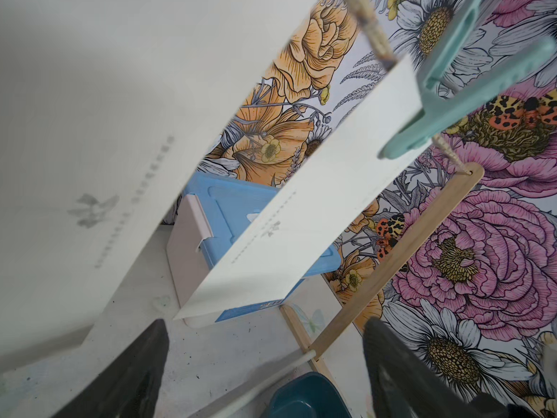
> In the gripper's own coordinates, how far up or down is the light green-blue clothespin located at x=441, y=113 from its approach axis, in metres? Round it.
up by 0.07 m
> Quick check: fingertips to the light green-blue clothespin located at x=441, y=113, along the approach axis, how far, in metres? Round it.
0.04 m
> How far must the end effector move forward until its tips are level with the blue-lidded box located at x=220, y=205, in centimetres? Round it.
33 cm
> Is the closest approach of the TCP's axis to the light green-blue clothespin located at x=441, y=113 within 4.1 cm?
no
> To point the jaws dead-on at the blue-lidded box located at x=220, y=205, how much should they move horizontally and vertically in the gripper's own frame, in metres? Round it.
left by 0.09 m, down by 0.12 m
